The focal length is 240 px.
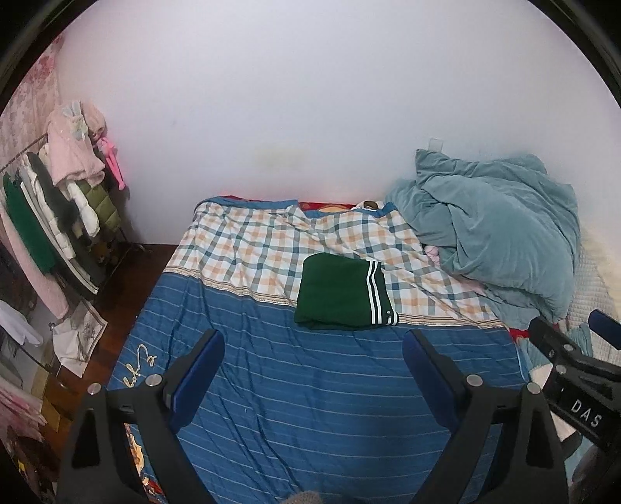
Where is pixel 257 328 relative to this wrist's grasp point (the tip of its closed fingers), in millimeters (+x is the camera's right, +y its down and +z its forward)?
(-179, 184, 619)

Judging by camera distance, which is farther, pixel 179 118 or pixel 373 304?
pixel 179 118

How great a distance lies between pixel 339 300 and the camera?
76.0 cm

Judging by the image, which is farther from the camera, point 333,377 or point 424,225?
point 424,225

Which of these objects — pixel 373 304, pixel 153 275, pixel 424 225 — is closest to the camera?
pixel 373 304

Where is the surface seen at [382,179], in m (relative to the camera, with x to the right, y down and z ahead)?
(0.364, -0.427, 1.126)

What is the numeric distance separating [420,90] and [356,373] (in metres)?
1.164

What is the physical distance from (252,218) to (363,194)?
587 mm

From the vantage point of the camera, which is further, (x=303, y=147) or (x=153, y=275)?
(x=153, y=275)

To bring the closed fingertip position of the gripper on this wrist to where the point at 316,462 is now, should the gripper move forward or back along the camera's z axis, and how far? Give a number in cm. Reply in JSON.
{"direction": "forward", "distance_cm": 32.4}

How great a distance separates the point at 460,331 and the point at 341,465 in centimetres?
59.6

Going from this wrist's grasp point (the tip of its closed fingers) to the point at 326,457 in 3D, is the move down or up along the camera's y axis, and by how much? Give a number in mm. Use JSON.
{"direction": "down", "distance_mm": 472}

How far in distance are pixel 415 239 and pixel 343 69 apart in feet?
2.650

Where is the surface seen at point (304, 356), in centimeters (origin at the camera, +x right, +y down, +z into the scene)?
(-2.3, 28.4, 68.4)

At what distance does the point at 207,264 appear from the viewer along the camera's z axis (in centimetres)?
93.2

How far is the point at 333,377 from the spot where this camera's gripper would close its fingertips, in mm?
589

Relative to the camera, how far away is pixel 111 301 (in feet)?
4.235

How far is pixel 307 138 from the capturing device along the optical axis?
3.346 ft

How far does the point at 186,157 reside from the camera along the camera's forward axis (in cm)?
110.7

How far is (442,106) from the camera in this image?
2.636 feet

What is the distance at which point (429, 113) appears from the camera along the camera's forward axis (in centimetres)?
84.5

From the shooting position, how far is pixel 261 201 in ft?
4.001

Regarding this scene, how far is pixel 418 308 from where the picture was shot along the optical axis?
789 millimetres

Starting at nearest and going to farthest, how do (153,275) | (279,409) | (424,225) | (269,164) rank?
(279,409) < (424,225) < (269,164) < (153,275)

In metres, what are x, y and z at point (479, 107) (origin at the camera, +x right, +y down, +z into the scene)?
(0.820, -0.758, 0.748)

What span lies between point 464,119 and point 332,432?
4.501 ft

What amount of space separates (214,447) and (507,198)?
1.254 meters
